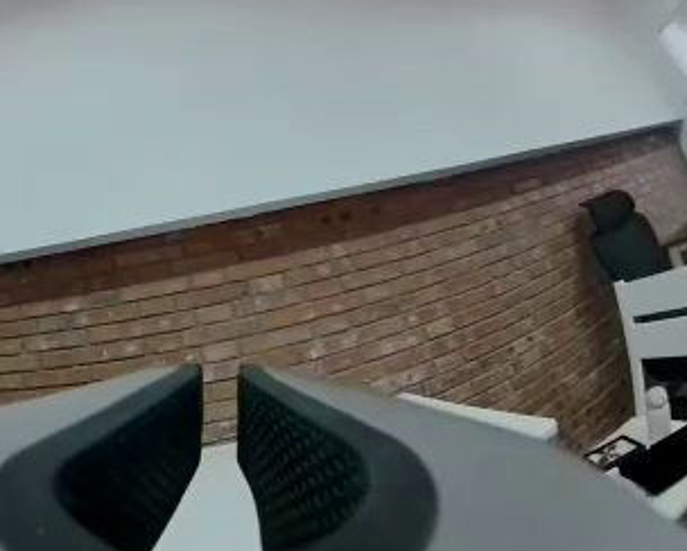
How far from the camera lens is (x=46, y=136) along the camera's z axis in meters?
0.797

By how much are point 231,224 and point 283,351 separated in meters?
0.449

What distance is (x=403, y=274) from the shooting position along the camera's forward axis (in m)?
1.260

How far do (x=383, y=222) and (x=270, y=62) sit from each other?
0.749m

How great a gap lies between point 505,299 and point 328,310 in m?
0.702

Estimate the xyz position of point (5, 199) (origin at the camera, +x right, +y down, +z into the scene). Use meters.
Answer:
(-1.062, -0.200, 0.719)

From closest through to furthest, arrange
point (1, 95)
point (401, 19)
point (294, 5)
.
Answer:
1. point (1, 95)
2. point (294, 5)
3. point (401, 19)

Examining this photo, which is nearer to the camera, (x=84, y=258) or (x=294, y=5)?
(x=84, y=258)

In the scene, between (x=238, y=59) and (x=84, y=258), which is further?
(x=238, y=59)

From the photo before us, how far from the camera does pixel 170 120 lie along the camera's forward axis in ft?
3.144

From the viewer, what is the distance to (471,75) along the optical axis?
4.732 feet

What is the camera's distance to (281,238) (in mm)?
1148

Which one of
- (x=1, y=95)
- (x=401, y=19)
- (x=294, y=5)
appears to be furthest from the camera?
(x=401, y=19)

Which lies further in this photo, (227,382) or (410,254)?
(410,254)

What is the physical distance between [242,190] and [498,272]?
1020mm

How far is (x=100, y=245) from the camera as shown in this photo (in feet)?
3.076

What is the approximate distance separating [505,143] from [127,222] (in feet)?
4.819

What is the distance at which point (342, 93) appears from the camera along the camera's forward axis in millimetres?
1193

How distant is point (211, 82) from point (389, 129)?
0.683 metres

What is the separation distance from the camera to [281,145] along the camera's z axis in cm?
106.8

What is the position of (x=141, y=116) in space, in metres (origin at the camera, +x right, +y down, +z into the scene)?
(-0.663, -0.536, 0.927)

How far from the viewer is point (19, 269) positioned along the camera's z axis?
818 mm

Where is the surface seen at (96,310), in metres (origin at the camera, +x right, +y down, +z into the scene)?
(-0.759, 0.146, 0.900)
